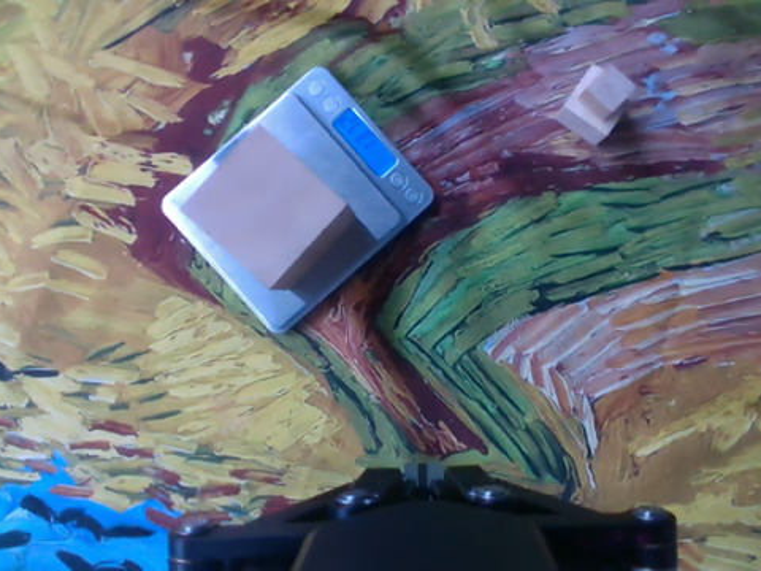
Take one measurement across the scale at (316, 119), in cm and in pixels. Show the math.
Real size ≈ 12.5 cm
Edge pixels: (217, 271), (378, 130)
Size in the image = √((378 − 217)² + (271 − 130)²) = 214 px
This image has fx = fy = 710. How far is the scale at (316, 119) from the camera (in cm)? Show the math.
Depth = focal length × real size / size in the image = 710 × 12.5 / 214 = 41.5 cm
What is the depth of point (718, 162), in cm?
43.3
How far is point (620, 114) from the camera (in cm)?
39.8
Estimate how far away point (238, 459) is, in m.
0.422
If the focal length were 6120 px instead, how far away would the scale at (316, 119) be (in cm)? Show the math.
Depth = focal length × real size / size in the image = 6120 × 12.5 / 214 = 357.5 cm
